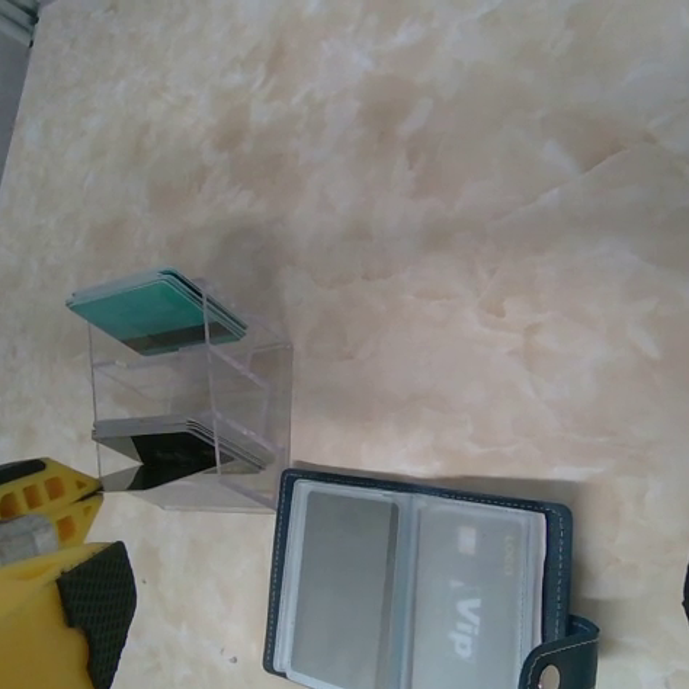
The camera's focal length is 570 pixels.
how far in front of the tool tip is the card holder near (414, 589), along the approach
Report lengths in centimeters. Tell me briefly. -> Something like 11.2 centimeters.
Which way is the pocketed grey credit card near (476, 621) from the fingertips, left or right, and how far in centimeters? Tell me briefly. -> 2.8 centimeters to the right, more or less.
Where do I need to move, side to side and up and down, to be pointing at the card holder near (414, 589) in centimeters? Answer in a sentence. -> Correction is 0.3 centimeters to the right and 12.9 centimeters down.
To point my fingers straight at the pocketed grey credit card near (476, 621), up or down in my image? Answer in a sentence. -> Shift down, then it points at the pocketed grey credit card near (476, 621).
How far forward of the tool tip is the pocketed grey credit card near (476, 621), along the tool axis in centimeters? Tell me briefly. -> Approx. 9.3 centimeters.
